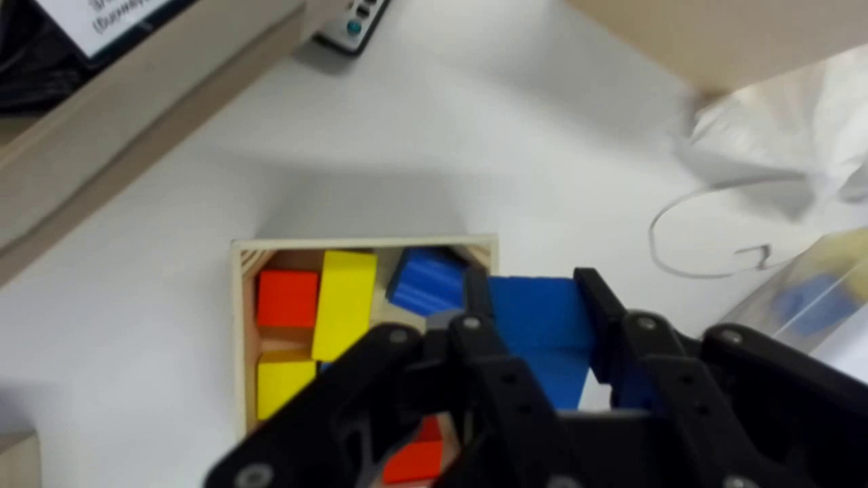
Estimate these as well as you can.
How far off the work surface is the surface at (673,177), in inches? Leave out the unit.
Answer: 0.0
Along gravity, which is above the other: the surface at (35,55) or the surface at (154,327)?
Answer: surface at (35,55)
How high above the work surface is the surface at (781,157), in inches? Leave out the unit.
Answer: 1.4
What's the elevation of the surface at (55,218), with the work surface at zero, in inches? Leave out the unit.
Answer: 6.4
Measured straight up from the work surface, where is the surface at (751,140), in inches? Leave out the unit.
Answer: 1.1
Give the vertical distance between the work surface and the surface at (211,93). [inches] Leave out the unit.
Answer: 6.4
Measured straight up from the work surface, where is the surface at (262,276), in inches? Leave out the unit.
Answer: 1.0
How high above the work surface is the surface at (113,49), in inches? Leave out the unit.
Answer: 1.7
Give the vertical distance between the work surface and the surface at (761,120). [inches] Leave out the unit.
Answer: 1.2
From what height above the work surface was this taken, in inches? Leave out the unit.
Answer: 12.1
